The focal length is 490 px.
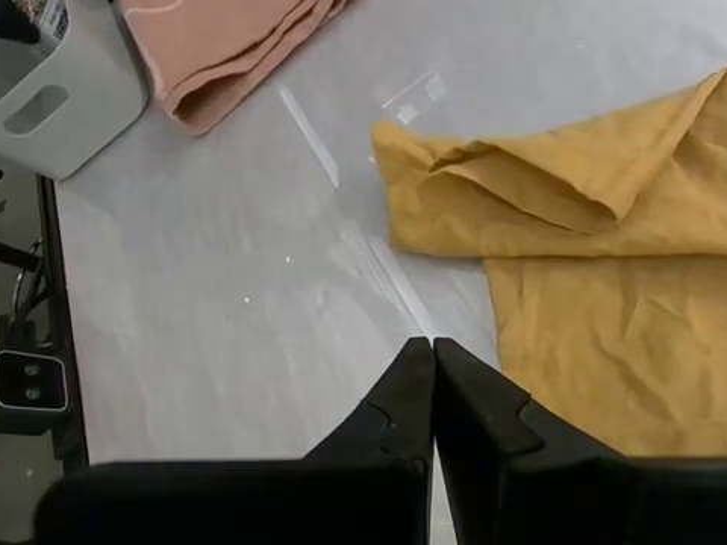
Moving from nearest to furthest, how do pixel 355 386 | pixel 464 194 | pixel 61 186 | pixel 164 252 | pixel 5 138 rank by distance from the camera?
pixel 464 194 → pixel 355 386 → pixel 164 252 → pixel 5 138 → pixel 61 186

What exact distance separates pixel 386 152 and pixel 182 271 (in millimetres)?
175

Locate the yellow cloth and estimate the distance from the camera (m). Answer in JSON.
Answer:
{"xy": [623, 288], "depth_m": 0.209}

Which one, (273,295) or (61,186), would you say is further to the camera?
(61,186)

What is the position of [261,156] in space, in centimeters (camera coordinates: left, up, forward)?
(7.3, 8.3, 35.7)

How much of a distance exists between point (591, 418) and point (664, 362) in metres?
0.037

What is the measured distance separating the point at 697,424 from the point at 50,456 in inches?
14.89

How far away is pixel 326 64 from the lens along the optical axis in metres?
0.362

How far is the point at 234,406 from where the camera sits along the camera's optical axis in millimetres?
290

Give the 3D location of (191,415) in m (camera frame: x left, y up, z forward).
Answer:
(0.103, -0.087, 0.302)

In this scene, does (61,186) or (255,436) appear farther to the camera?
(61,186)

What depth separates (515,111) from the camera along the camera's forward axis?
0.274 meters

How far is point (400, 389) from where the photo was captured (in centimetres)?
7.8

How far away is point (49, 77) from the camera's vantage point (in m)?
0.375

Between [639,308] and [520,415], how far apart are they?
167 millimetres

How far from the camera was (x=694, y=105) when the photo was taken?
0.685 feet

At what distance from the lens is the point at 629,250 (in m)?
0.203

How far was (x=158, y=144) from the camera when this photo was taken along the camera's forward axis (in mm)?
421
